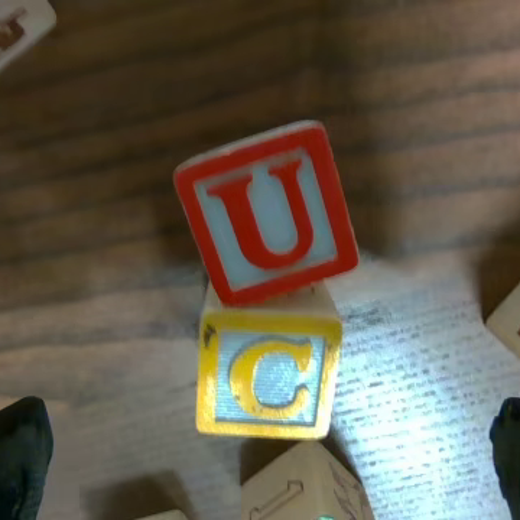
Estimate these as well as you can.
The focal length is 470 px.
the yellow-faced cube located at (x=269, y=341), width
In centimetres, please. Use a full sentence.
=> Edge to edge, the yellow-faced cube located at (x=269, y=341) spans 2.9 cm.
